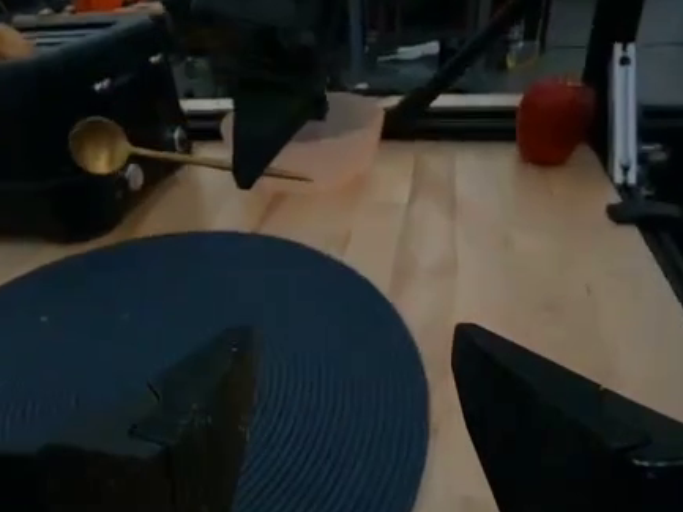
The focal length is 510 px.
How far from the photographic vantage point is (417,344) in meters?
0.344

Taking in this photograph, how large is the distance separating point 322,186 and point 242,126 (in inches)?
7.92

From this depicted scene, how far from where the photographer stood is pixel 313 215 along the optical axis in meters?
0.499

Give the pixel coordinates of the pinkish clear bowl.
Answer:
[338, 133]

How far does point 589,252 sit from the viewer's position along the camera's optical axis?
1.385ft

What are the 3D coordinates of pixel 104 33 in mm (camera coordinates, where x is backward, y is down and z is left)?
(-488, -217, 231)

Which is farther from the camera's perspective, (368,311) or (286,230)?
(286,230)

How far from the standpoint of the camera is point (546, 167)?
0.560 meters

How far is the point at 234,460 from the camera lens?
3.44 inches

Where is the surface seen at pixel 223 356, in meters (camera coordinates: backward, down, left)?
(-0.086, 0.017, 0.020)

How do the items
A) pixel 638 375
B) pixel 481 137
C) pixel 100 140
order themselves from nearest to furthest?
pixel 638 375
pixel 100 140
pixel 481 137

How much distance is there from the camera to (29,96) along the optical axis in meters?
0.417

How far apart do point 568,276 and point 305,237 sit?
8.66 inches

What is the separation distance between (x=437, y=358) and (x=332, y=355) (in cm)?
6.8

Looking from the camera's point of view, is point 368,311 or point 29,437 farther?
point 368,311

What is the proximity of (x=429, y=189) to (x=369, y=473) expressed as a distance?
333mm

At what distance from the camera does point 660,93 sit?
2.939 metres

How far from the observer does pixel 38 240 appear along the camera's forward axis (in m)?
0.489
